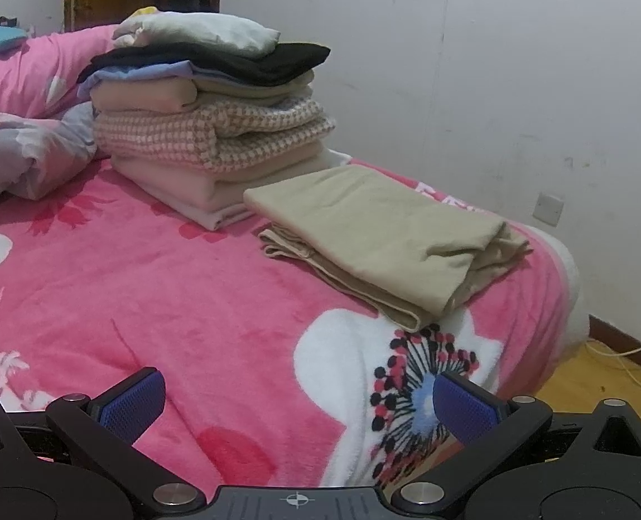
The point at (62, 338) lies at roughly 30 centimetres from the camera.
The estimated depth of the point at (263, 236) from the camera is 45 centimetres.
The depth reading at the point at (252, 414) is 27 centimetres.
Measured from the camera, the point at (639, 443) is 6 centimetres away.
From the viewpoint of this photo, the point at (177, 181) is 48 centimetres away.
